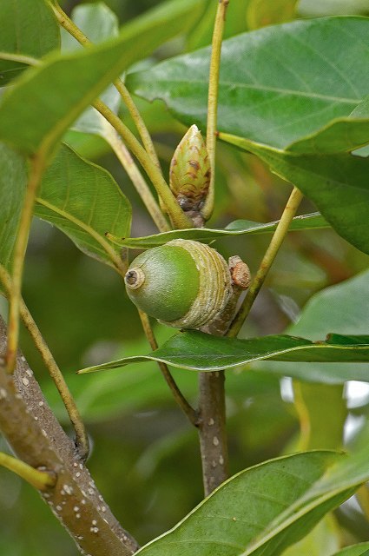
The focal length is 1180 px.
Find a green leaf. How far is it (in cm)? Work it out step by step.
Pixel: (220, 233)
Edges: (108, 238), (324, 221)
Size in the image = sqrt((324 - 108)^2 + (238 - 221)^2) = 217 px
Physical size: about 4.0 cm
Distance = focal length * physical size / size in the image = 1180 * 4.0 / 217 = 21.8 cm
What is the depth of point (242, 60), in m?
0.27
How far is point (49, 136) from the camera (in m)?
0.18
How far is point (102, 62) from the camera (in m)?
0.17
